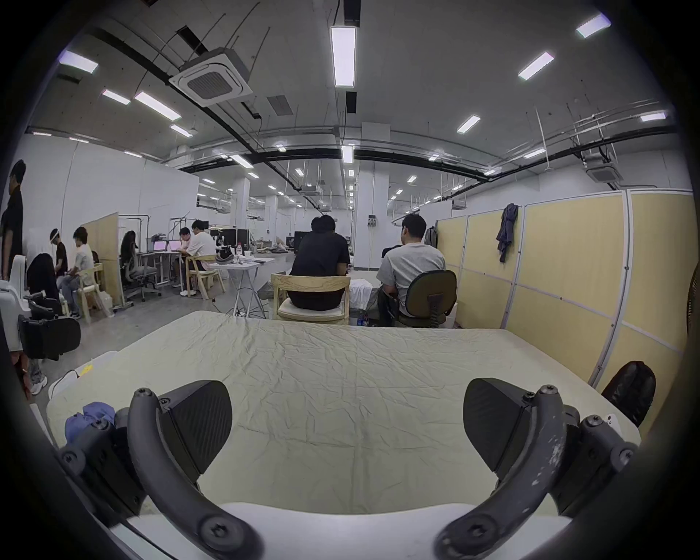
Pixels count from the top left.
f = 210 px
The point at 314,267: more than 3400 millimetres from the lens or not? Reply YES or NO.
NO.
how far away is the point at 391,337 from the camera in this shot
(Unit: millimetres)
Around 974 millimetres.
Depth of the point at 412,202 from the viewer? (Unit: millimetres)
It's roughly 7519 millimetres from the lens.
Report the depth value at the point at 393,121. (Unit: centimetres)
The camera is 551.7 centimetres from the point at 393,121.
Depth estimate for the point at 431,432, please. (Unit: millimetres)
Its depth is about 407 millimetres.
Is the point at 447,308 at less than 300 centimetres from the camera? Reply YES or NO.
YES.
